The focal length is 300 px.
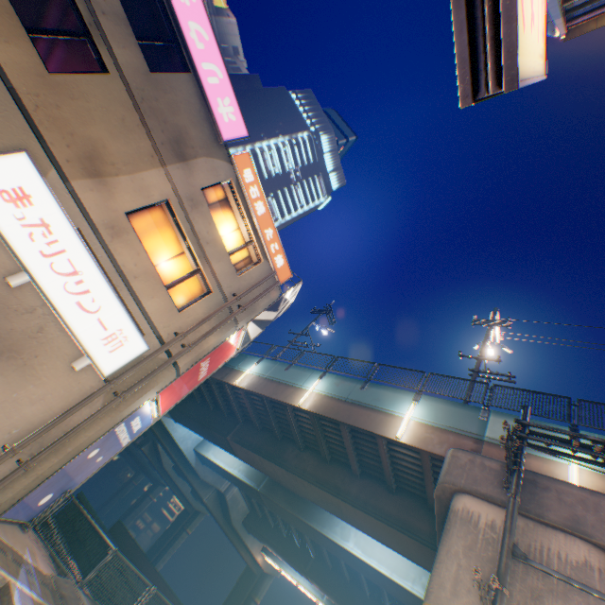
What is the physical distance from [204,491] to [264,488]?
39.3 feet

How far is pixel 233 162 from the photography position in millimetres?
12391

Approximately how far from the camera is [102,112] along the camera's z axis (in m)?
8.98

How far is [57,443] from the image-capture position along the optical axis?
8133mm

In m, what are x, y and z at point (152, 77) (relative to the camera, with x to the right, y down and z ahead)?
(-4.96, -7.44, 10.02)

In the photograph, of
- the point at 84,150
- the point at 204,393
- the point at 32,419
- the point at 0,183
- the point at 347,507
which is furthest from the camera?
the point at 204,393

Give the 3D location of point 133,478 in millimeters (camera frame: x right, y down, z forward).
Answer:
(-41696, 43565, 74750)

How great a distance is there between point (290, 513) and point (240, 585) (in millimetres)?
25296

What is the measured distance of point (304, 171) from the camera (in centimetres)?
5834

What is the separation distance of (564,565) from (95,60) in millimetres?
18029

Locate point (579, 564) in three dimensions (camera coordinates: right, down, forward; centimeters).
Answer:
(606, 575, 662)

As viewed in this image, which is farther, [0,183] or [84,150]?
[84,150]

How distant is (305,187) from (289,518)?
53184mm

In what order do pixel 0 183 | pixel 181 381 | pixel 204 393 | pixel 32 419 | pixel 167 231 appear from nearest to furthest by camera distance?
pixel 0 183 → pixel 32 419 → pixel 167 231 → pixel 181 381 → pixel 204 393

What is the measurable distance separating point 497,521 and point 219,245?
12.3 meters

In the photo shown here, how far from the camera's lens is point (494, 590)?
5453mm

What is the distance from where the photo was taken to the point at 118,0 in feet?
30.2

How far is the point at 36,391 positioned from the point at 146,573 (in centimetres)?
1770

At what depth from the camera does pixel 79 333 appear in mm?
8547

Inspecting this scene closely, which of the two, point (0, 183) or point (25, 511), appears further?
point (25, 511)

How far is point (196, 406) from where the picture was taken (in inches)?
915

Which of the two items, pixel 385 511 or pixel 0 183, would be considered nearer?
pixel 0 183

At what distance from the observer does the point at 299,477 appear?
1541 cm
